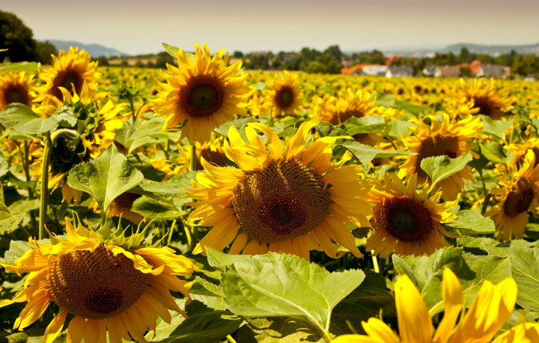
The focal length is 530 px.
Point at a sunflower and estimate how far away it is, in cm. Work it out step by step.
Location: (279, 195)
Opposite edges: (189, 195), (367, 191)
Span in pixels = √((367 − 189)² + (195 − 191)²) = 178 px
Real span ≈ 27.4 cm
Distance = focal length × real span / span in pixels = 530 × 27.4 / 178 = 81.6 cm
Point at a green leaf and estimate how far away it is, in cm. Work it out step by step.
Location: (281, 287)
Opposite edges: (209, 263), (347, 294)
Span in pixels = √((347 − 209)² + (294 − 263)²) = 141 px
Real span ≈ 16.0 cm
Distance = focal length × real span / span in pixels = 530 × 16.0 / 141 = 60.1 cm
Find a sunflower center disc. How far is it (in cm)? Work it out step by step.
Location: (96, 283)
Opposite edges: (48, 280), (147, 285)
Span in pixels = √((147 − 48)² + (285 − 280)²) = 99 px
Real span ≈ 14.4 cm
Distance = focal length × real span / span in pixels = 530 × 14.4 / 99 = 77.1 cm
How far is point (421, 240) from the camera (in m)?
0.993
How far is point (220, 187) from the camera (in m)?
0.804
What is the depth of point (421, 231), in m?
0.983
